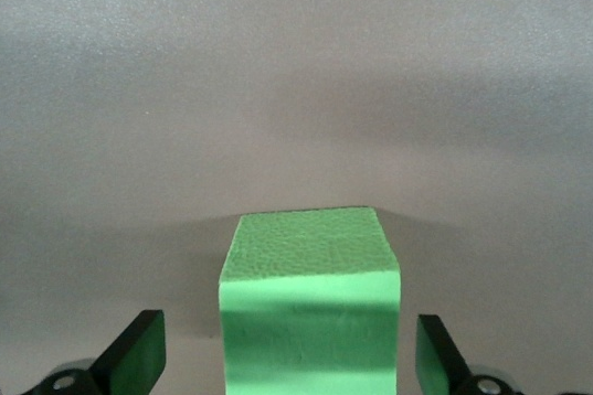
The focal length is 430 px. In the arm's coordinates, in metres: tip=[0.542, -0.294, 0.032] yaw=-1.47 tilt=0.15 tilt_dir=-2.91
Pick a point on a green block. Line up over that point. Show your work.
Green block: pixel (310, 278)
Where the gripper would land: (291, 335)
Error right in the picture ≈ 0.008 m
Error up in the picture ≈ 0.033 m
Picture right, in the arm's axes = (cos(yaw), sin(yaw)) = (cos(-1.47), sin(-1.47)) = (0.101, -0.995)
Picture up, in the arm's axes = (-sin(yaw), cos(yaw)) = (0.995, 0.101)
Move = error right × picture right + error up × picture up = 0.008 × (0.101, -0.995) + 0.033 × (0.995, 0.101) = (0.034, -0.005) m
Target = tip + move = (0.542, -0.294) + (0.034, -0.005) = (0.576, -0.299) m
Length of the move = √(0.034² + (-0.005)²) = 0.034 m
Already lined up (within 0.02 m)? 0.034 ≥ 0.02, so no
